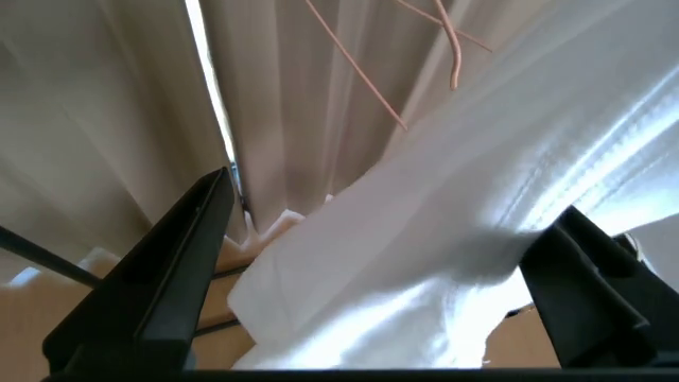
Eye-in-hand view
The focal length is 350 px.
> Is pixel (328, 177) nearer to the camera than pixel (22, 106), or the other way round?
pixel (22, 106)
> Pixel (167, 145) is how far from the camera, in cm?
73.8 cm
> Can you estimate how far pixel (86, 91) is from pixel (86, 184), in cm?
26.9 cm
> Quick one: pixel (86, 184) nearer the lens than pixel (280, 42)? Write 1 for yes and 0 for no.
0
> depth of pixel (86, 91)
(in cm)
53.0 cm
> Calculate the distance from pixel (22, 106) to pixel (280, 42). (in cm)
40.1 cm
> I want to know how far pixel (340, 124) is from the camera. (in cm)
83.9 cm
